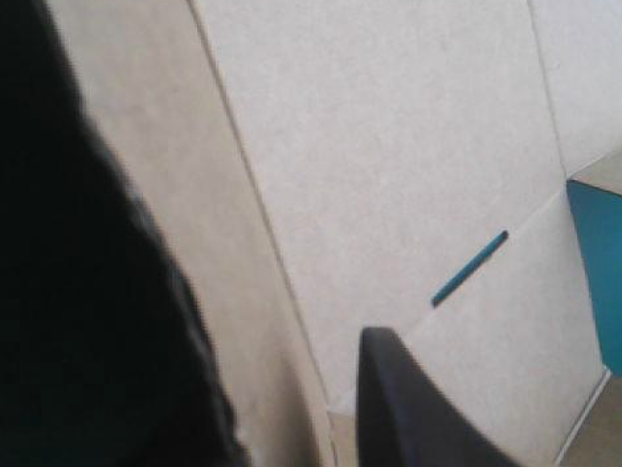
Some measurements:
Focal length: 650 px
depth to the board at 395,117: 221 millimetres.
nearer to lens (the surface at 335,49 / the surface at 209,429): The surface at 209,429.
